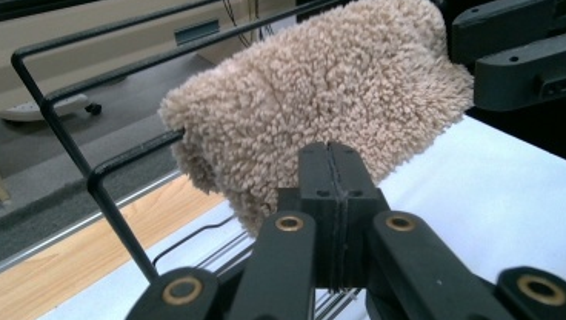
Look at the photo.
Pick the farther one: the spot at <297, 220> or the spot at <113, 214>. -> spot at <113, 214>
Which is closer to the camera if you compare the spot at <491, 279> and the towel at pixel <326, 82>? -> towel at pixel <326, 82>
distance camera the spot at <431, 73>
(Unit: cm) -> 14.3
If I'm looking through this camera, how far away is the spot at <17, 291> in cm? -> 36.3
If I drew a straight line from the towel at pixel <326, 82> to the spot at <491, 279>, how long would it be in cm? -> 33.4
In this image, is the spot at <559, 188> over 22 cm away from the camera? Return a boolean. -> True
